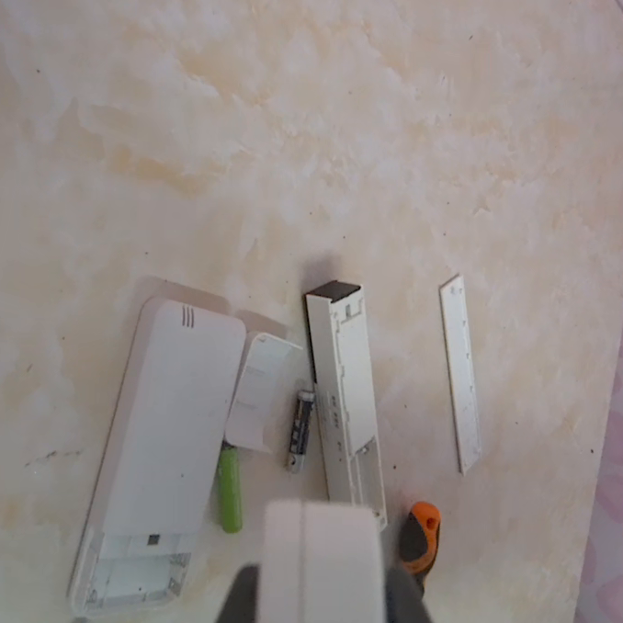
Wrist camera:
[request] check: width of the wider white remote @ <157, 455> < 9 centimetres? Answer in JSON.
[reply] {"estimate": true}
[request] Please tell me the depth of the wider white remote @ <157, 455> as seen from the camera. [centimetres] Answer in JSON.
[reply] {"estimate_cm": 27}
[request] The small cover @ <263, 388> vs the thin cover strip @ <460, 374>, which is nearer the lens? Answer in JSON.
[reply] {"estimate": "small cover"}
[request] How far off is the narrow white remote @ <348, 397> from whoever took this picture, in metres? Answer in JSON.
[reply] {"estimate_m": 0.35}
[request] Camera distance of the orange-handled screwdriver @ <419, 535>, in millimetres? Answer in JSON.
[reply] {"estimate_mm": 424}
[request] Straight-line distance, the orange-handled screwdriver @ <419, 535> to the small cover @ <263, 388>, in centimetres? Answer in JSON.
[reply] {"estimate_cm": 18}
